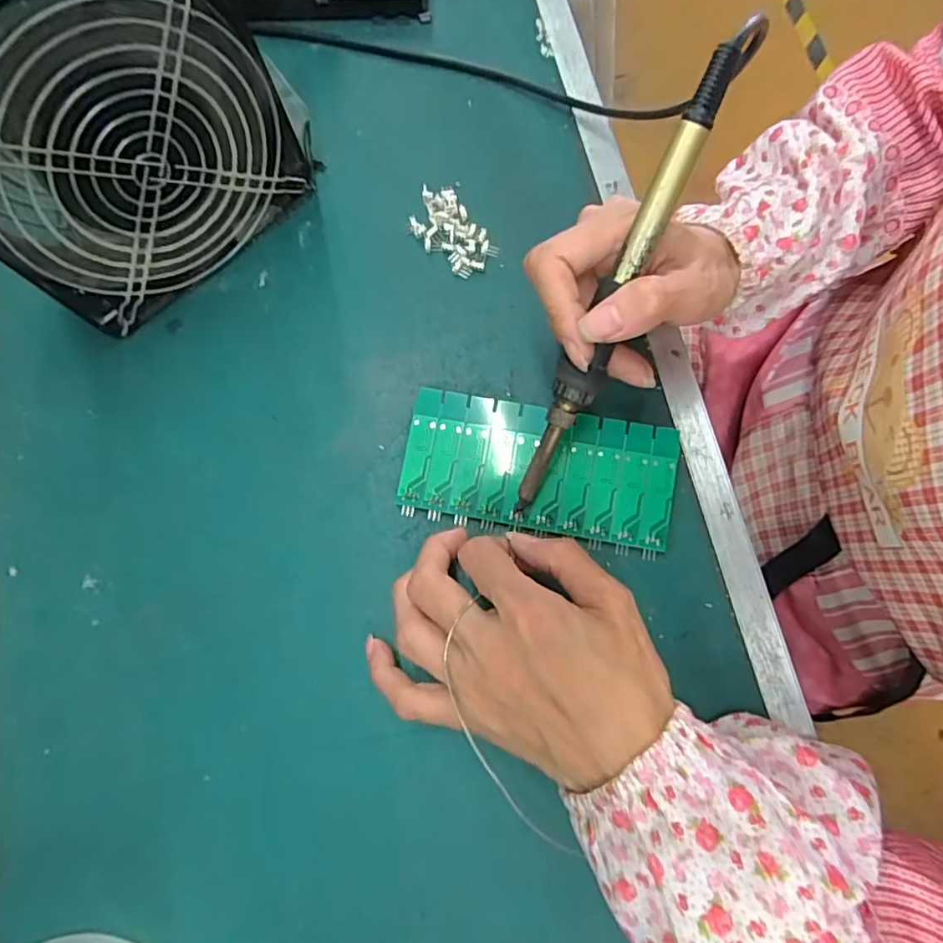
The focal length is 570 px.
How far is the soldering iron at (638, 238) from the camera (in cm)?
24.2
